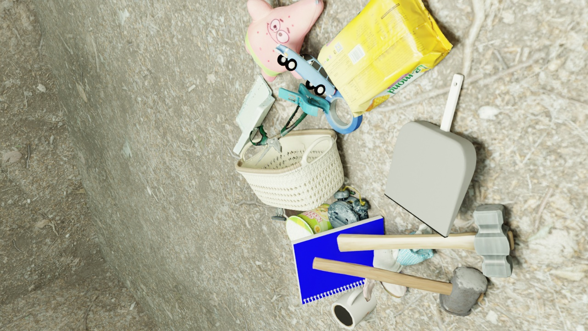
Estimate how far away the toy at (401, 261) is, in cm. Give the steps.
Opposite edges: (423, 223), (366, 300)
True span parallel to the image plane ≈ 20.2 cm
Apparent span = √((423 − 366)² + (300 − 223)²) = 96 px
Focal length ≈ 420 px
Distance = focal length × true span ÷ apparent span = 420 × 20.2 ÷ 96 = 88.4 cm
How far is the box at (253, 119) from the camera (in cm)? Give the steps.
Opposite edges: (270, 87), (233, 150)
True span parallel to the image plane ≈ 18.8 cm
Apparent span = √((270 − 233)² + (150 − 87)²) = 73 px
Distance = focal length × true span ÷ apparent span = 420 × 18.8 ÷ 73 = 108.2 cm
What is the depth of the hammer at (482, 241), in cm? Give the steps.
Opposite edges: (337, 240), (511, 240)
True span parallel to the image plane ≈ 32.7 cm
Apparent span = 511 − 337 = 174 px
Distance = focal length × true span ÷ apparent span = 420 × 32.7 ÷ 174 = 78.9 cm
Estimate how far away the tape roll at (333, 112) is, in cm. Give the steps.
Opposite edges: (325, 97), (356, 129)
True span parallel to the image plane ≈ 9.3 cm
Apparent span = √((356 − 325)² + (129 − 97)²) = 45 px
Distance = focal length × true span ÷ apparent span = 420 × 9.3 ÷ 45 = 86.8 cm
